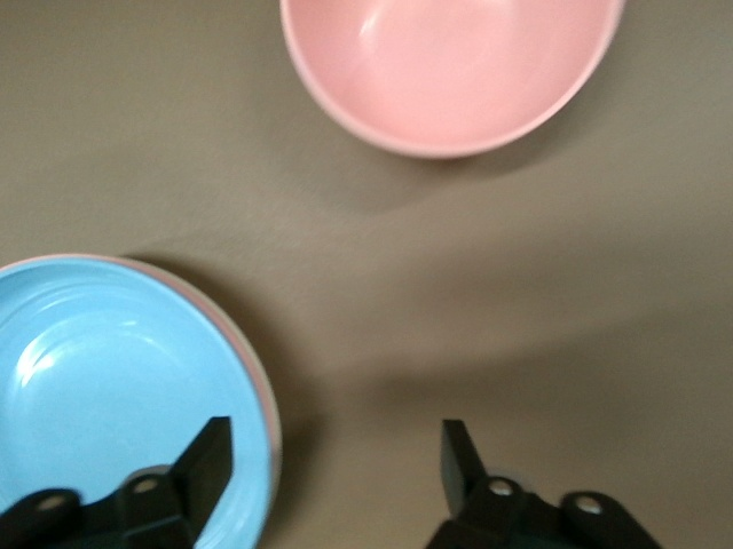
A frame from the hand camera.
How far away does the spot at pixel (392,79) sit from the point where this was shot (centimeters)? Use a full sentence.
The distance from the camera to the spot at pixel (392,79) is 22.5cm.
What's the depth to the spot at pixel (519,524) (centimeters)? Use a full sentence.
Measured from the camera, the spot at pixel (519,524) is 9.9cm away.
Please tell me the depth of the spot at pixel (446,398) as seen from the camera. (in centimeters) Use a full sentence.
The spot at pixel (446,398) sits 24.9cm from the camera.
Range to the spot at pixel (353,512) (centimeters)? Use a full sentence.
The spot at pixel (353,512) is at a depth of 25.9cm.
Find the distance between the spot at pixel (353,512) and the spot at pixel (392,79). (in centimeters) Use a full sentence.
The vector from the spot at pixel (353,512) to the spot at pixel (392,79) has a length of 24.3cm.
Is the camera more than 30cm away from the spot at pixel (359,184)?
Nope.
